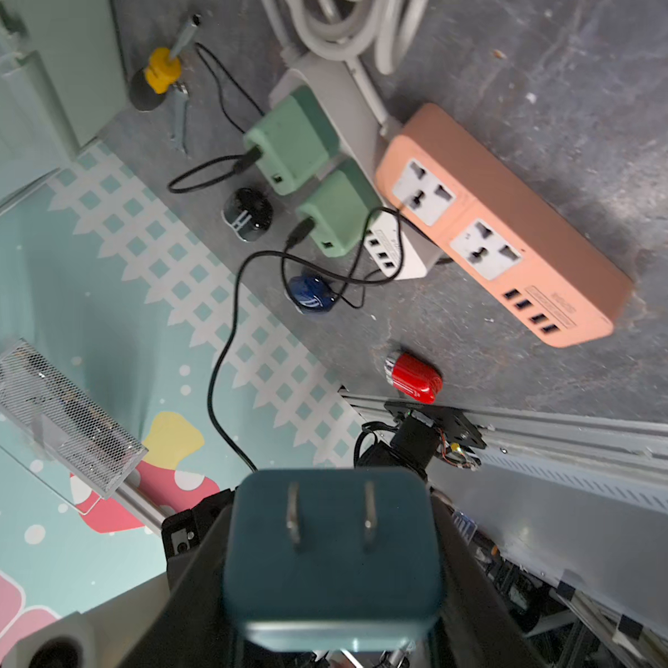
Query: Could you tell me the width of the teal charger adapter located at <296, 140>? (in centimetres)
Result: 5.1 centimetres
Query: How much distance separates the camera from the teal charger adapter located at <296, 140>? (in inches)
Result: 8.7 inches
